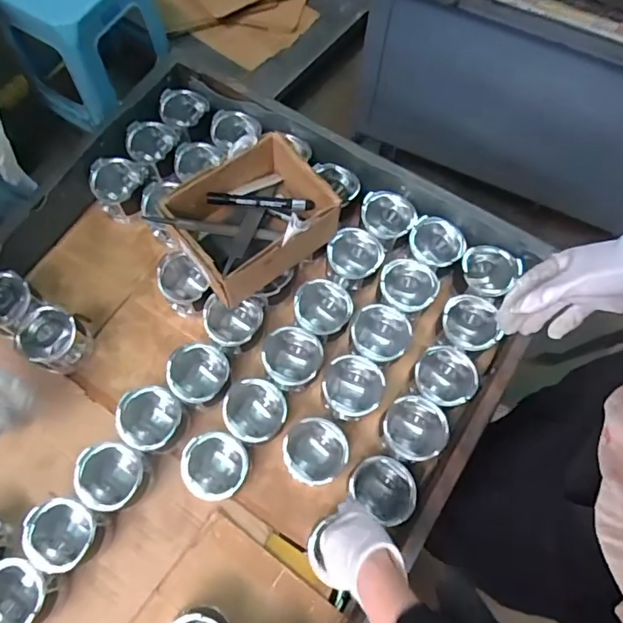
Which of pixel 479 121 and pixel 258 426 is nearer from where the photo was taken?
pixel 258 426

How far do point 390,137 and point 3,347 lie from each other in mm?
1071

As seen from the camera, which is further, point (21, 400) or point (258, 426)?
point (258, 426)

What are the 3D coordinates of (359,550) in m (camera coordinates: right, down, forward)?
(0.045, 0.225, 0.484)

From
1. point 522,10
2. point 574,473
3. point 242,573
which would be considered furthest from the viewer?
point 522,10

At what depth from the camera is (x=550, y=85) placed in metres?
1.046

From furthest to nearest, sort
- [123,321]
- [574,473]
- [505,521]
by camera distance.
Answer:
[123,321]
[505,521]
[574,473]

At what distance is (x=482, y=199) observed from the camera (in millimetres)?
1409

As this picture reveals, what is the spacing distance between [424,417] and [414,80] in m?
0.835

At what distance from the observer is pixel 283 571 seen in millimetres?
676

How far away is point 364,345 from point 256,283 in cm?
17.7

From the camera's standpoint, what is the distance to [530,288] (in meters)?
0.483

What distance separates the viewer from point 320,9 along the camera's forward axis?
1.526m

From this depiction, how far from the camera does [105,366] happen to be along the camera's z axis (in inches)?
29.64

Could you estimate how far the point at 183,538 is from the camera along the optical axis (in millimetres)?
684

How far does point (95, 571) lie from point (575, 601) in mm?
569

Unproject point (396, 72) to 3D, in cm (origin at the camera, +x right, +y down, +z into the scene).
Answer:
(19.7, -55.7, 119.6)

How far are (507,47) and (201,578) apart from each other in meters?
1.042

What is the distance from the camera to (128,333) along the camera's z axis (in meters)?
0.763

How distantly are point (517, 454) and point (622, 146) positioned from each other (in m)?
0.921

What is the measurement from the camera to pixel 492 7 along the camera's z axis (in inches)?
36.54

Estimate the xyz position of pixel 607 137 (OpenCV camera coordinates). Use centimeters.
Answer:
(65.1, -38.3, 114.1)

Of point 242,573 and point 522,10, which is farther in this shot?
point 522,10
